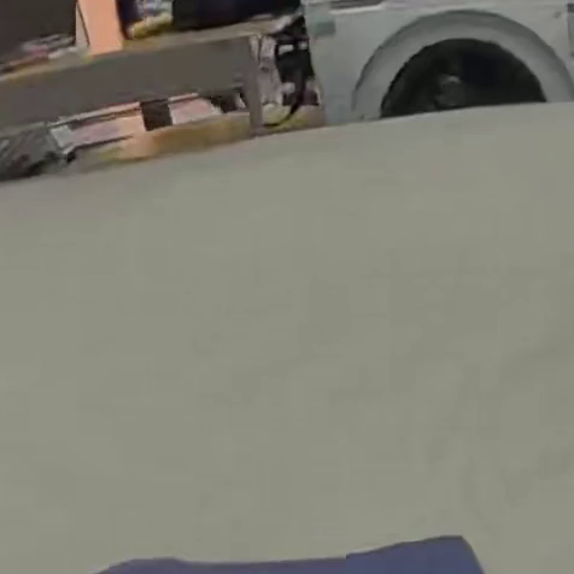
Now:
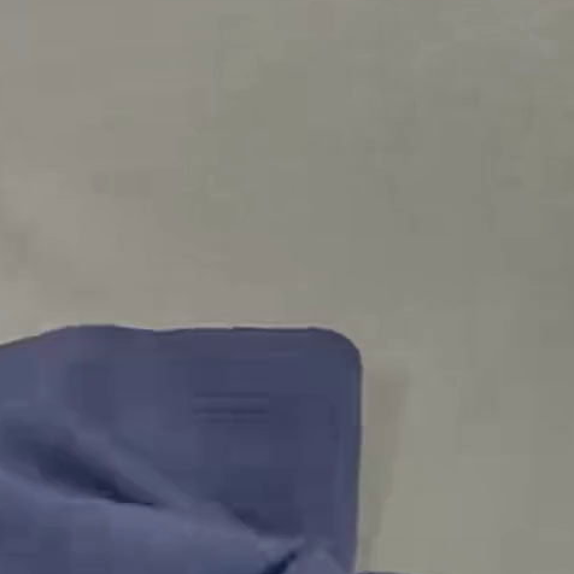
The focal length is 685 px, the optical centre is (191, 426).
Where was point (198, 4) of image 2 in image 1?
[74, 308]
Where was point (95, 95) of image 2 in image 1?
out of view
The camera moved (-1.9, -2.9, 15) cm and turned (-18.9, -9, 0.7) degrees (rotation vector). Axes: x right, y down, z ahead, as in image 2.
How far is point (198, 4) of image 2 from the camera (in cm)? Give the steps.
Same point in image 1: (74, 308)
Lens distortion: too large to triangulate
Estimated depth ≈ 34.1 cm
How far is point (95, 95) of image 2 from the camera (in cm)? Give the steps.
Same point in image 1: out of view, so can't triangulate
Estimated depth ≈ 29.5 cm
